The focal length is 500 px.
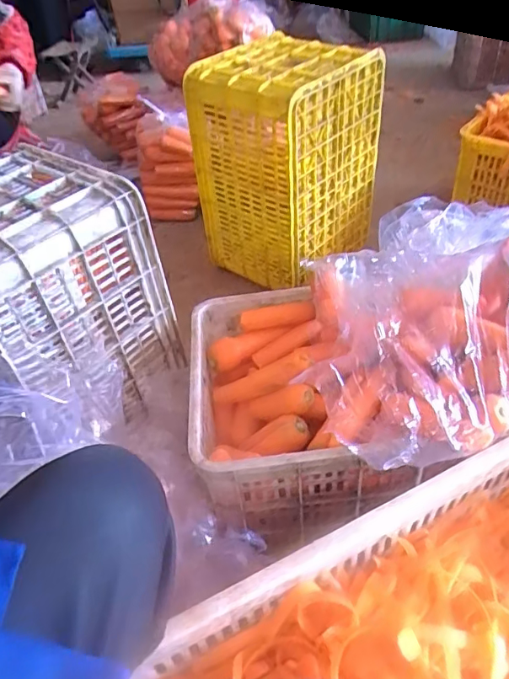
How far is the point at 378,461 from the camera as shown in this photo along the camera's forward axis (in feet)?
1.801

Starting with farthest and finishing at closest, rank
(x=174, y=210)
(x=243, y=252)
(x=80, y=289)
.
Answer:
(x=174, y=210) > (x=243, y=252) > (x=80, y=289)

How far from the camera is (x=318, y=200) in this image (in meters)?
1.165

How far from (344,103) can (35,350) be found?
2.600ft

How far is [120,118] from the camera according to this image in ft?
5.720

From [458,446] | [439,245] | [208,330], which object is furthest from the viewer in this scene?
[439,245]

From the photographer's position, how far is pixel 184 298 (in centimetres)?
144.6

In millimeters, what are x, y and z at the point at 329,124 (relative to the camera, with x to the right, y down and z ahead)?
(155, -447, 1047)

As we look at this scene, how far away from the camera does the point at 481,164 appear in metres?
1.301

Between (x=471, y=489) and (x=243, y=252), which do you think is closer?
(x=471, y=489)

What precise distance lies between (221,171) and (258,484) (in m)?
0.766

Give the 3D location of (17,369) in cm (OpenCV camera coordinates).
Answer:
(-32.0, 4.0, 68.0)

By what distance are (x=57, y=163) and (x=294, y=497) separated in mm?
631

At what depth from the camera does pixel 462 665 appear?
0.466 m

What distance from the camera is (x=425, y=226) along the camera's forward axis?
3.169 feet

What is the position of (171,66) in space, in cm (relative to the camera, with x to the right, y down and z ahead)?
(-26.3, -86.5, 159.5)

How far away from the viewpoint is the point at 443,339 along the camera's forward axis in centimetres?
58.4

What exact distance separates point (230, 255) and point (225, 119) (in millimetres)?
362

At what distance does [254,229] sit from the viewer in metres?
1.236

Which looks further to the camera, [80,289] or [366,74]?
[366,74]

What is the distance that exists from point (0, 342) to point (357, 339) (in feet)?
1.608

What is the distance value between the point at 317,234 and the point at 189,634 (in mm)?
946

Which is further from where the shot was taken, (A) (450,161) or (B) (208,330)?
(A) (450,161)
